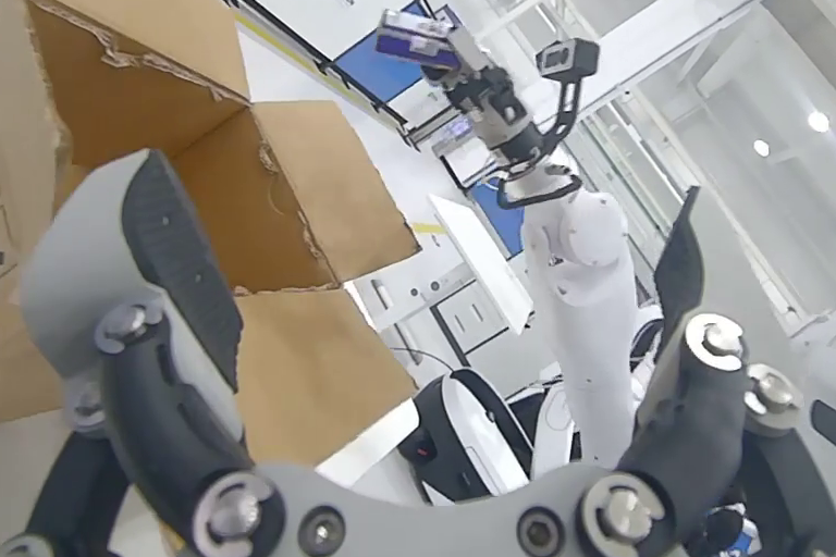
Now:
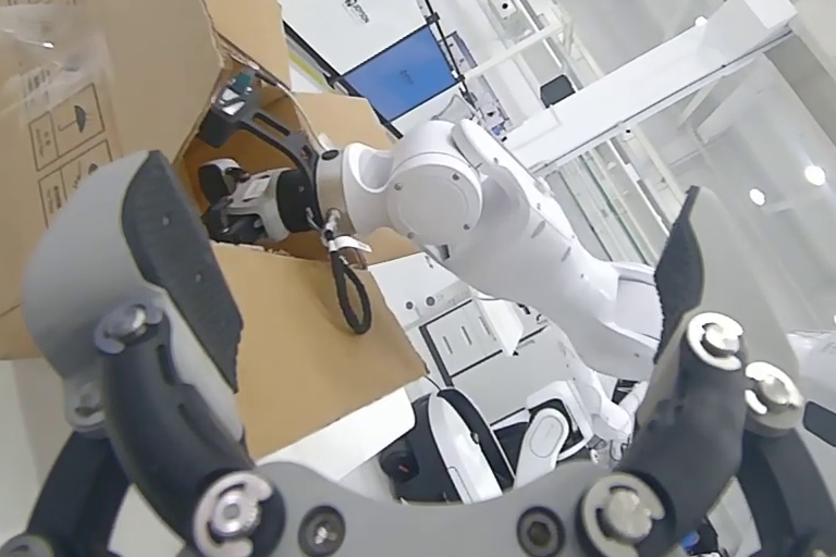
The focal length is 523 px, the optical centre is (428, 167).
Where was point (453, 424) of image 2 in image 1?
[467, 405]
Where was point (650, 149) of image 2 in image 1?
[651, 108]
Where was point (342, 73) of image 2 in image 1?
[332, 58]
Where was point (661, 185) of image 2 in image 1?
[664, 144]
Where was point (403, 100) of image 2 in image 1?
[397, 81]
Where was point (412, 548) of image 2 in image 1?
on the gripper
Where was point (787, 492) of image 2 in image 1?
on the gripper
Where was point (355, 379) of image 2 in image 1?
[320, 425]
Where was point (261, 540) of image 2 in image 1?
on the gripper
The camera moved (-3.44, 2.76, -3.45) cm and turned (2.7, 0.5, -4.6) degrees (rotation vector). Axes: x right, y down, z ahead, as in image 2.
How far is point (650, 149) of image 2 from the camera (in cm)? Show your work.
Same point in image 1: (651, 108)
Lens distortion: small
Without the rotation = (651, 108) rotated by (-2.7, -0.5, 4.6) degrees = (648, 151)
Disparity in x = 648 − 650 = -2 px, too small to triangulate
Depth by eye ≈ 723.0 cm
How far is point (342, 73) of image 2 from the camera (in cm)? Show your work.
Same point in image 1: (332, 58)
Lens distortion: small
Without the rotation = (332, 58) rotated by (-2.7, -0.5, 4.6) degrees = (336, 76)
Disparity in x = 336 − 342 = -6 px, too small to triangulate
Depth by eye ≈ 477.9 cm
